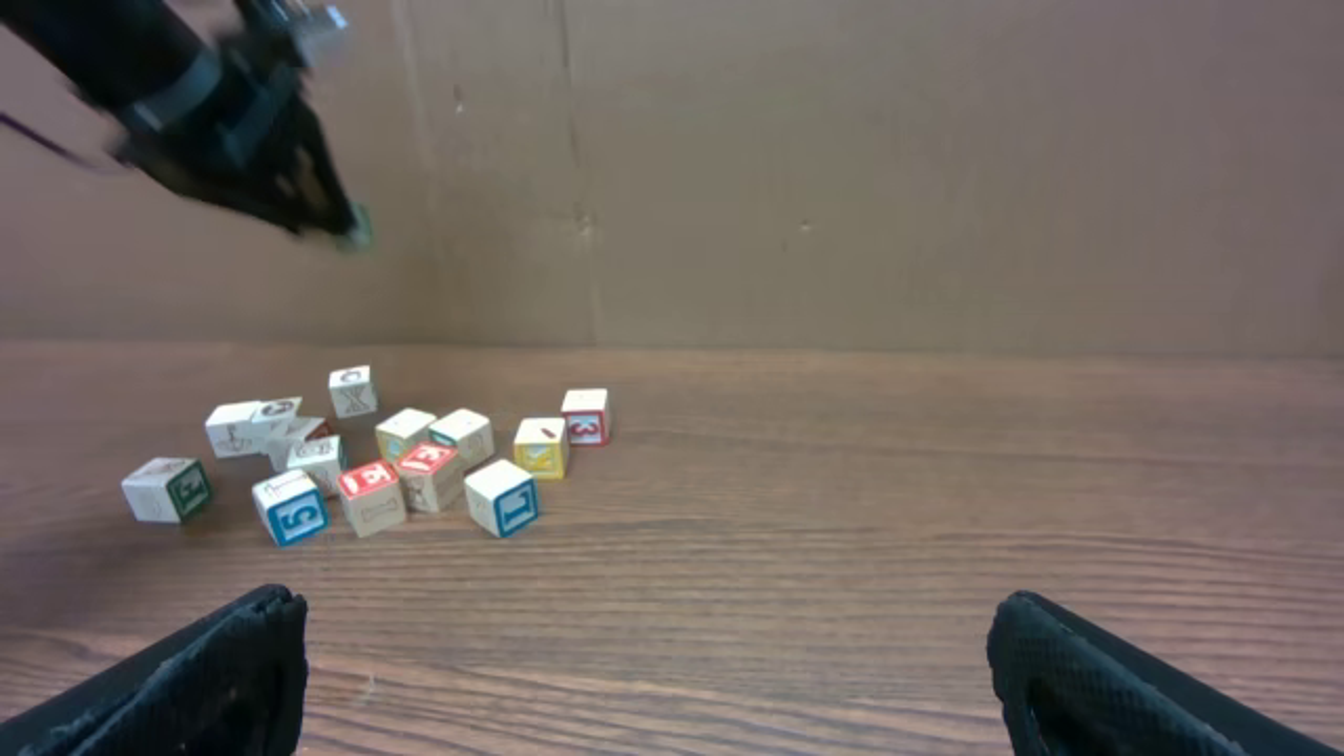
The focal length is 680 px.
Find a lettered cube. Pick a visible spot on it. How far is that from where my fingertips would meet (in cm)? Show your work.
Where the fingertips would meet: at (664, 625), depth ≈ 9.5 cm
Lettered cube: at (584, 408), depth ≈ 47.7 cm
Forward = object depth - fingertip depth = 47.7 - 9.5 = 38.2 cm
Right of the fingertips ≈ -5.7 cm
Down from the fingertips ≈ -1.2 cm
Distance = √(forward² + right² + down²) = √(38.2² + (-5.7)² + (-1.2)²) = 38.6 cm
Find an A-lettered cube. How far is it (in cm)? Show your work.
Location: (286, 496)
Edge pixels: (278, 475), (304, 539)
Span in pixels = √((304 - 278)² + (539 - 475)²) = 69 px
Real span ≈ 4.2 cm
Distance = focal length · real span / span in pixels = 680 · 4.2 / 69 = 41.4 cm
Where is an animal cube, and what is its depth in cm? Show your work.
Location: (500, 486)
Edge pixels: (471, 514), (534, 482)
Span in pixels = √((534 - 471)² + (514 - 482)²) = 71 px
Real span ≈ 4.3 cm
Distance = focal length · real span / span in pixels = 680 · 4.3 / 71 = 41.2 cm
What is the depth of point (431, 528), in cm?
41.4
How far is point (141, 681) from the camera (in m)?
0.07
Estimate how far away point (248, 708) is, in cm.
7.8
